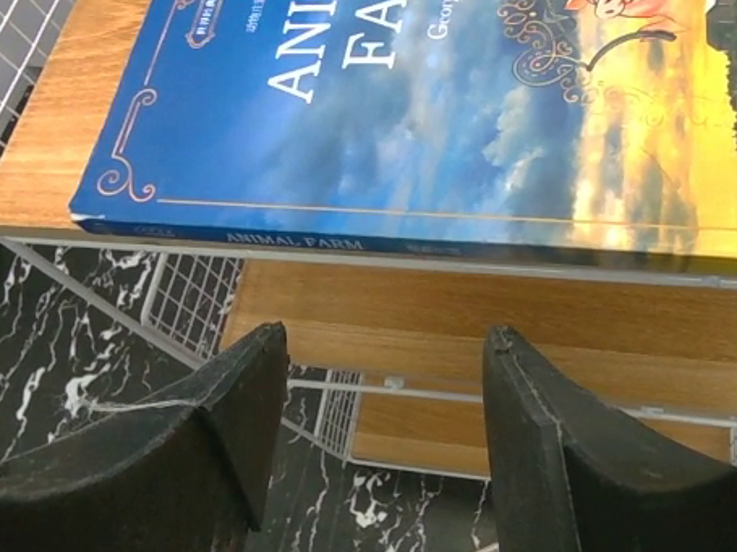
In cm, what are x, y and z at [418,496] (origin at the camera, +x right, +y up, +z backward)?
(4.1, -17.6, -56.7)

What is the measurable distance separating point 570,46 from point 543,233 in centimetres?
4.8

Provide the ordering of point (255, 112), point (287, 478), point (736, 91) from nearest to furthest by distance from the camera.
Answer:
point (736, 91) < point (255, 112) < point (287, 478)

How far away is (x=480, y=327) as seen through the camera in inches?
13.46

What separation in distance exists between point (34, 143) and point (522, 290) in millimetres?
220

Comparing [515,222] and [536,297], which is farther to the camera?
[536,297]

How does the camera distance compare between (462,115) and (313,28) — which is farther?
(313,28)

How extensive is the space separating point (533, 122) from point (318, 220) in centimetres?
5.3

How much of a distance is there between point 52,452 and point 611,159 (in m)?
0.116

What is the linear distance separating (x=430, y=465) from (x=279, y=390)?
1.463ft

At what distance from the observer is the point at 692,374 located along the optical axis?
0.994 ft

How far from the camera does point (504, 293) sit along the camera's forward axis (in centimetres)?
34.6

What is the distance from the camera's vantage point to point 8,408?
713mm

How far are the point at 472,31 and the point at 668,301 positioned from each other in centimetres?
20.3

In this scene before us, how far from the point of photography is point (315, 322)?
371 mm

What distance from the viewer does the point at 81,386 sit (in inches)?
27.54

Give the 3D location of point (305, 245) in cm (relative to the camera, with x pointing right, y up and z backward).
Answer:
(-1.4, 0.7, -16.5)

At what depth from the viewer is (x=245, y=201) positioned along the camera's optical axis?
166 millimetres

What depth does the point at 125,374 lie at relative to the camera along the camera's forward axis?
0.691 meters

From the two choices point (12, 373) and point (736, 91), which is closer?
point (736, 91)

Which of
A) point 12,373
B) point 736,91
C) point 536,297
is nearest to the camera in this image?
point 736,91

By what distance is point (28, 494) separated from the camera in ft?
0.173

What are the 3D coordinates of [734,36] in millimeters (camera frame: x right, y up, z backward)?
(81, 53, -148)
